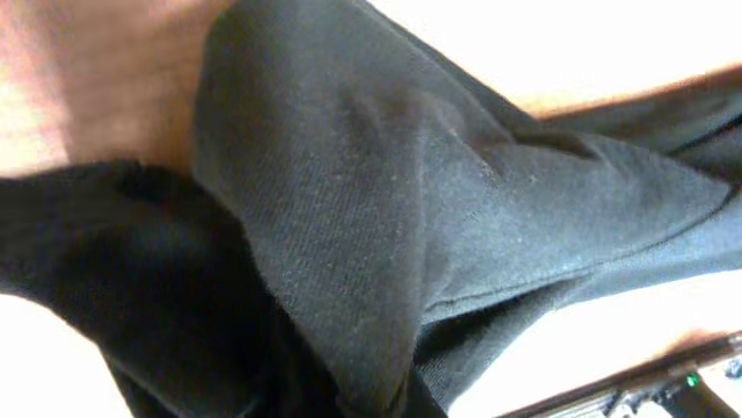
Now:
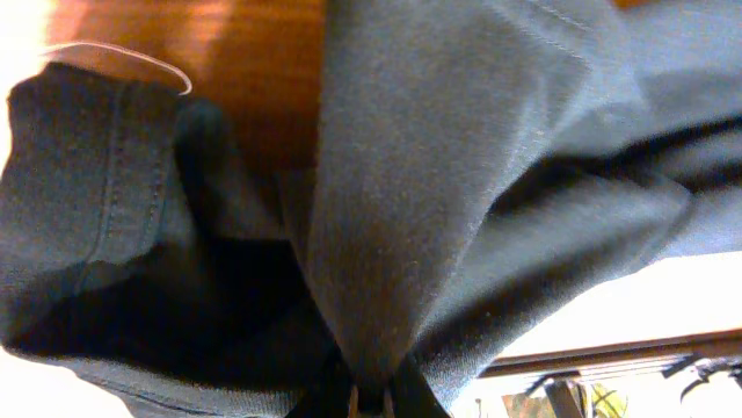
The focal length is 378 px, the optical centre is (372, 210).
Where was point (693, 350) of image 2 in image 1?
[615, 389]
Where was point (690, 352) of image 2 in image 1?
[613, 391]
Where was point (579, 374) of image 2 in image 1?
out of view
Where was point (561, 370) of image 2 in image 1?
out of view
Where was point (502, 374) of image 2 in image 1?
out of view
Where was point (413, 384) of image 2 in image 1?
on the gripper
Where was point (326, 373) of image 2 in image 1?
on the gripper
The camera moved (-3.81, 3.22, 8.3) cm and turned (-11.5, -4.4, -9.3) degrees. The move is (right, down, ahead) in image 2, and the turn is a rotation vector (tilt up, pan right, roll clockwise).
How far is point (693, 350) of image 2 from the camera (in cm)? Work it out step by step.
Same point in image 1: (615, 389)
Lens distortion: small
Without the rotation = (615, 389) rotated by (11.5, 4.4, 9.3) degrees = (610, 346)
Parallax in x = 610 - 693 = -83 px
Pixels from centre = 610 - 372 = 238 px
Depth = (focal length * move right - pixels from centre * move ahead) / parallax = (378 * (-3.81) - 238 * 8.3) / (-83) = (-1440.18 - 1975.4) / (-83) = -3415.58 / (-83) = 41.2 cm
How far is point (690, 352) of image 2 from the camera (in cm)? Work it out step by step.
Same point in image 1: (613, 391)
Lens distortion: small
Without the rotation = (613, 391) rotated by (11.5, 4.4, 9.3) degrees = (608, 348)
Parallax in x = 608 - 690 = -82 px
Pixels from centre = 608 - 372 = 236 px
Depth = (focal length * move right - pixels from centre * move ahead) / parallax = (378 * (-3.81) - 236 * 8.3) / (-82) = (-1440.18 - 1958.8) / (-82) = -3398.98 / (-82) = 41.5 cm
